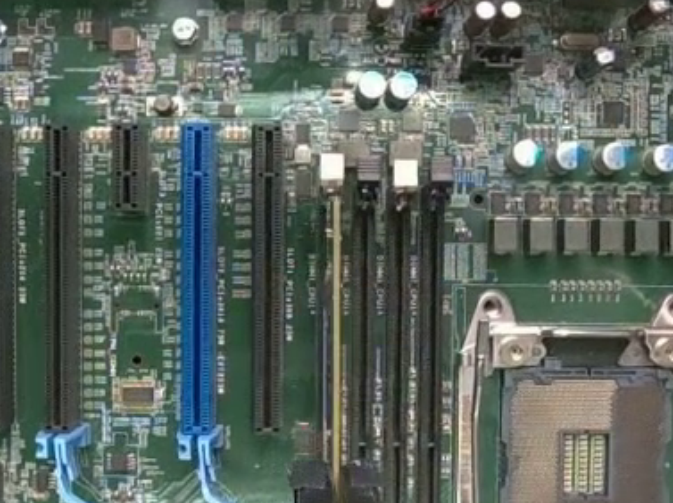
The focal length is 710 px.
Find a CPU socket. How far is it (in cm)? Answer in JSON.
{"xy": [589, 446], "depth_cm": 21.2}
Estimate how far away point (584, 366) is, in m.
0.211
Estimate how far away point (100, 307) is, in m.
0.214
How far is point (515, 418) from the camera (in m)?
0.211
